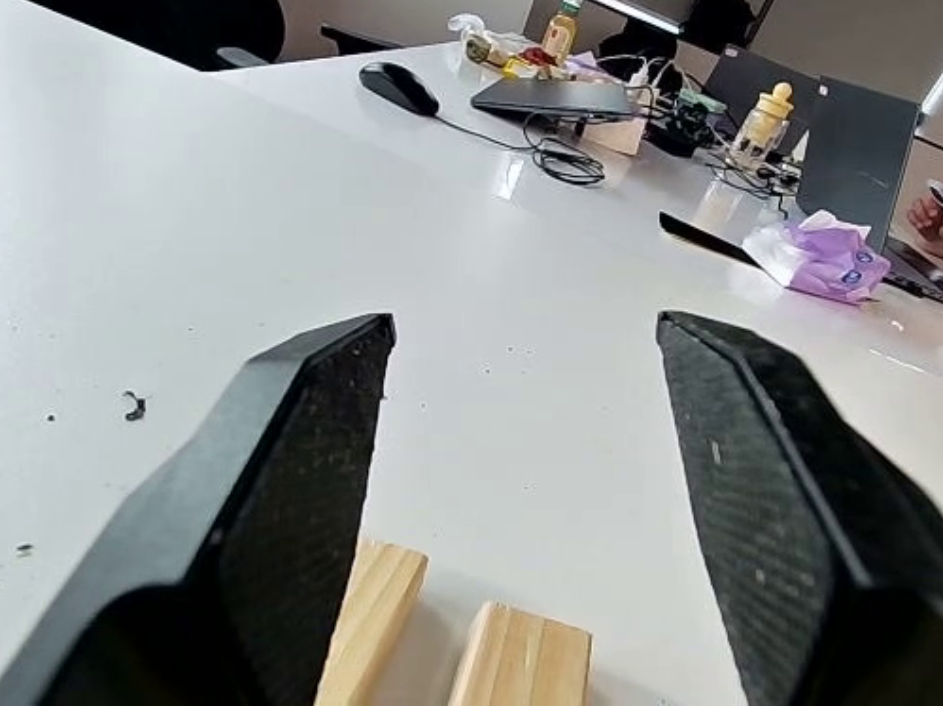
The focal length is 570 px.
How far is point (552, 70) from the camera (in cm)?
113.8
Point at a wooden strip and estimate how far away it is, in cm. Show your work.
Pixel: (526, 659)
Edges: (465, 654), (590, 654)
Span in pixels = 590 − 465 = 125 px
Actual span ≈ 3.6 cm
Depth = focal length × actual span ÷ span in pixels = 570 × 3.6 ÷ 125 = 16.4 cm
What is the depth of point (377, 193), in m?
0.439
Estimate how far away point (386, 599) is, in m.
0.157
